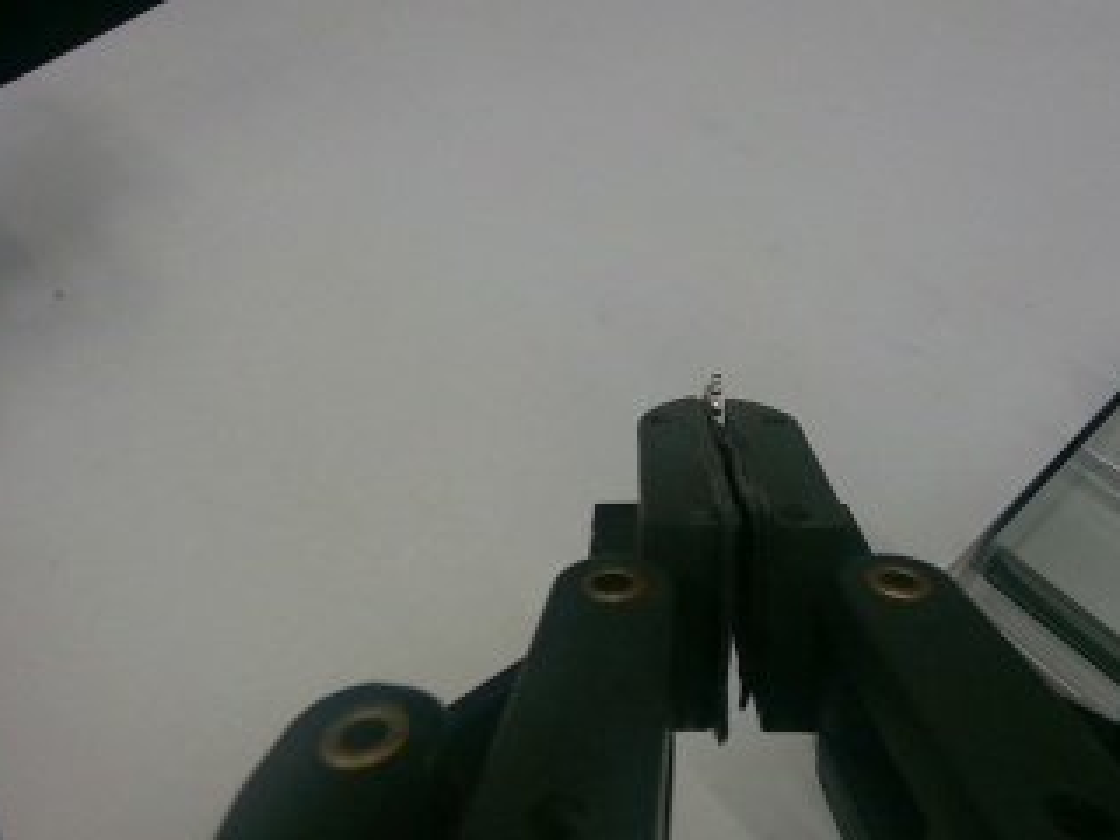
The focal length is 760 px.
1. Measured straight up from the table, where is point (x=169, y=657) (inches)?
Approx. 0.0 inches.
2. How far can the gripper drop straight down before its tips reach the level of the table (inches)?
Approx. 3.9 inches.
